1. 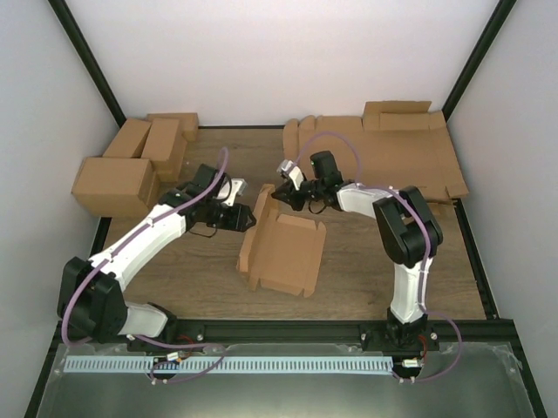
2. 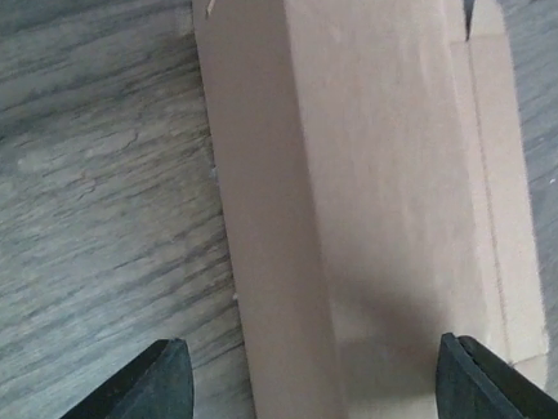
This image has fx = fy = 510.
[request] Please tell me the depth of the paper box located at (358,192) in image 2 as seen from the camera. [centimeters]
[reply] Approx. 9.9cm
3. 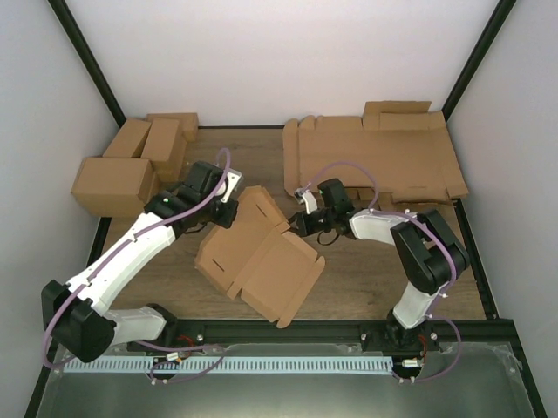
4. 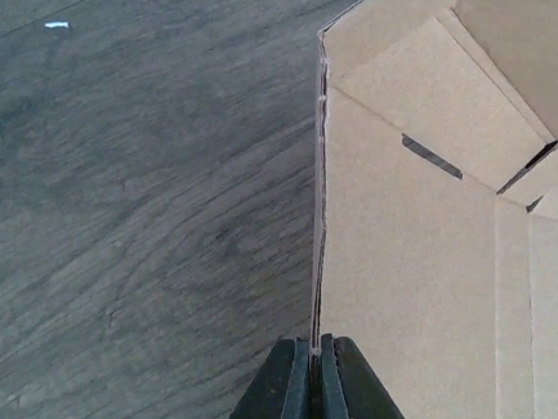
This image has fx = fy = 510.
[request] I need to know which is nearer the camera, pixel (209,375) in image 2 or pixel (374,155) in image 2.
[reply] Pixel (374,155) in image 2
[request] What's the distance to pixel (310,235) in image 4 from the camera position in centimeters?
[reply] Approx. 29.3cm
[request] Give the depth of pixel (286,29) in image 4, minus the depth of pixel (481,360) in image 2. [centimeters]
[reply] 23.6cm
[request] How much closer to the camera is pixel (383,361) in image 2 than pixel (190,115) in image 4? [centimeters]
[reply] 20.5cm
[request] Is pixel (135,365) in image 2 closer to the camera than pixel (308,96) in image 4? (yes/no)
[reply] Yes
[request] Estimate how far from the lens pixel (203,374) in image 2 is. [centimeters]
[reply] Approx. 23.2cm
